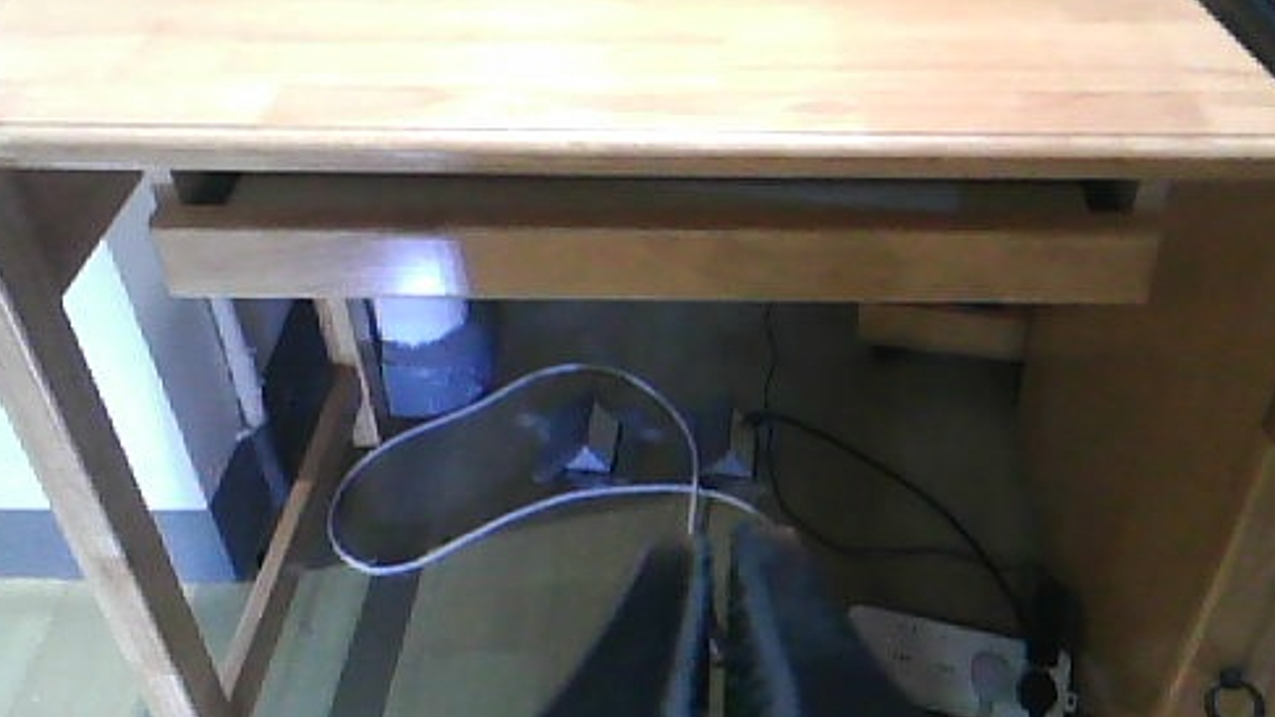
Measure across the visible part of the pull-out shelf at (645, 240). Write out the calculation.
Physical size: about 52.0 cm
Opposite edges: (153, 237), (1155, 244)
Size in the image = sqrt((1155 - 153)^2 + (244 - 237)^2) = 1002 px
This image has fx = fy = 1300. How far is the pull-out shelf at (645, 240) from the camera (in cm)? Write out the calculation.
Distance = focal length * physical size / size in the image = 1300 * 52.0 / 1002 = 67.5 cm
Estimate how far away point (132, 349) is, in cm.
113.3
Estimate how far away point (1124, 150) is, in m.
0.626
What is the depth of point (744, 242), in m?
0.678
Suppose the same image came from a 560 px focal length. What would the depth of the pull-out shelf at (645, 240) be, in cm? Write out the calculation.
Distance = focal length * physical size / size in the image = 560 * 52.0 / 1002 = 29.1 cm
